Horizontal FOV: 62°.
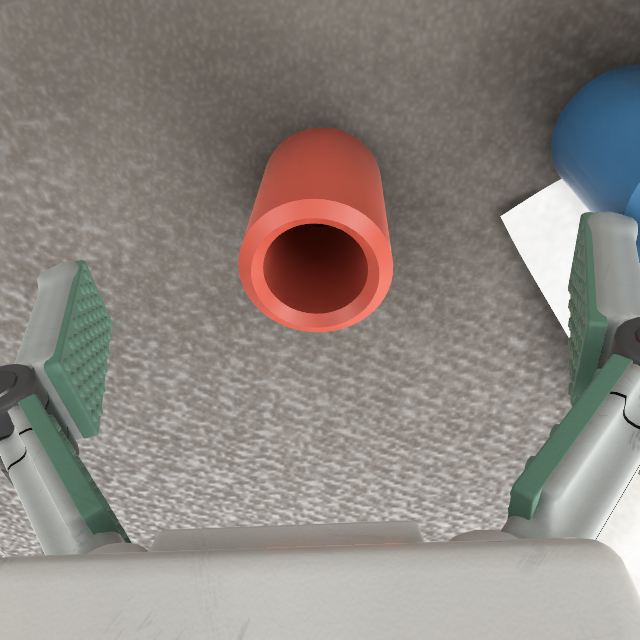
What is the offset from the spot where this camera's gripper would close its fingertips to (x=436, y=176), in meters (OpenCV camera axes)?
(0.041, -0.039, 0.039)

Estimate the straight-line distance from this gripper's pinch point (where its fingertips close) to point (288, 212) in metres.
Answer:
0.024

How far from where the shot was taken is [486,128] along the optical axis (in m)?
0.186

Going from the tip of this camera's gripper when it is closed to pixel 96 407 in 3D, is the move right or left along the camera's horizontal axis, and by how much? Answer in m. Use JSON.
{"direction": "left", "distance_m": 0.058}

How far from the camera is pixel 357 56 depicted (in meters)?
0.174

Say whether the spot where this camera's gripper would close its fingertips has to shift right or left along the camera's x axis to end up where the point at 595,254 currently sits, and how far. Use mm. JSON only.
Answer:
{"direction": "right", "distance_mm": 63}

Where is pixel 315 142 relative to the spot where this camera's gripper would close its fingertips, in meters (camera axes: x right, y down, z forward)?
(-0.003, -0.044, 0.018)

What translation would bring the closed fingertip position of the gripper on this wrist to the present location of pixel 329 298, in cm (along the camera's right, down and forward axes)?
(0.2, 0.7, 1.0)

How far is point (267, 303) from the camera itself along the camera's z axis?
0.157 metres

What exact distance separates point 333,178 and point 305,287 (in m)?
0.037

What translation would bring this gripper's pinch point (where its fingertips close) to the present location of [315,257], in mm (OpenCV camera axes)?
(-3, -8, 31)

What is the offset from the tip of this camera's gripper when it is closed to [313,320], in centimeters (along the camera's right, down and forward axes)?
(-0.3, 1.4, 0.4)

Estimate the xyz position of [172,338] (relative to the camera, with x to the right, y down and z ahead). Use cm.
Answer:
(-6.8, 0.9, 24.7)

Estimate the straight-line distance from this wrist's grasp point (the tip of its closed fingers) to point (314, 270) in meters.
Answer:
0.024

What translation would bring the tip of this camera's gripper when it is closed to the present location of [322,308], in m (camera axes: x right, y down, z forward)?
(-0.001, 0.011, 0.006)

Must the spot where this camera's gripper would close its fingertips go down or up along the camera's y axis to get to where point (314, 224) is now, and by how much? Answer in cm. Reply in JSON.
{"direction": "up", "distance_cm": 2.3}

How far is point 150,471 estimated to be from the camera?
0.307 m

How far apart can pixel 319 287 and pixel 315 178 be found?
37 mm

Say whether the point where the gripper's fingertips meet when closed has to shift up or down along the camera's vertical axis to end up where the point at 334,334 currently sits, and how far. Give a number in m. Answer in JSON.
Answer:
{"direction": "down", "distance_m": 0.021}

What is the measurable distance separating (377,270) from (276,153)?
0.065 m
